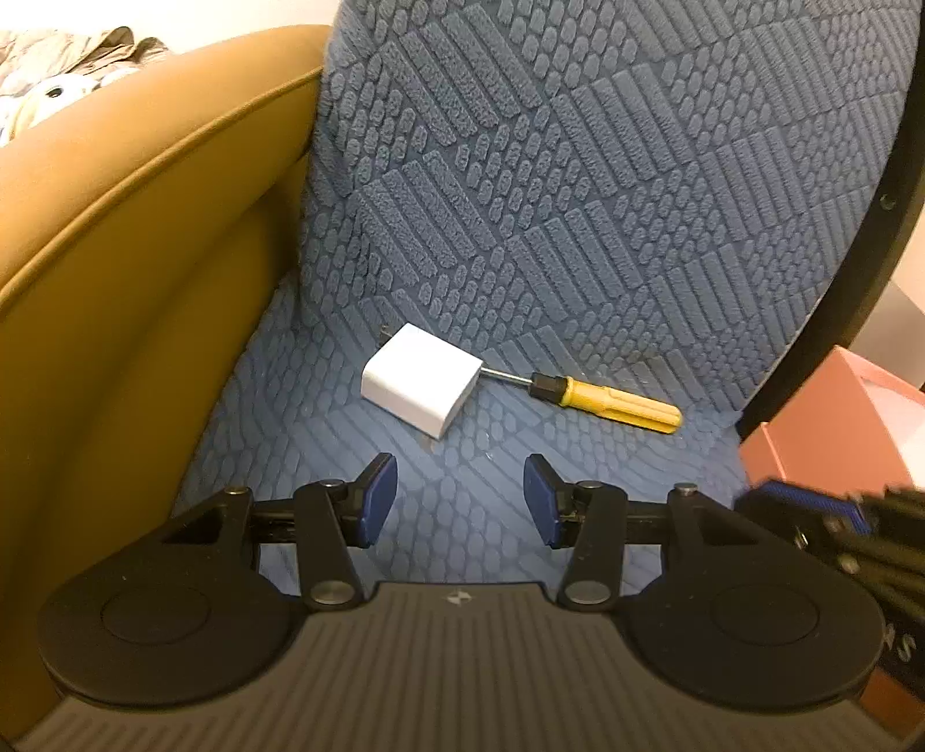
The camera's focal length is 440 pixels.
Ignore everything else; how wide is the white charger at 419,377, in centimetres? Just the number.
5.8
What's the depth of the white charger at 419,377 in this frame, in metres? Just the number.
0.245
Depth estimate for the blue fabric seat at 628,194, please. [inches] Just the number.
8.9
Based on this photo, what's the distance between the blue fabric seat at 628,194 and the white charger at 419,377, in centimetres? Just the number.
16.2
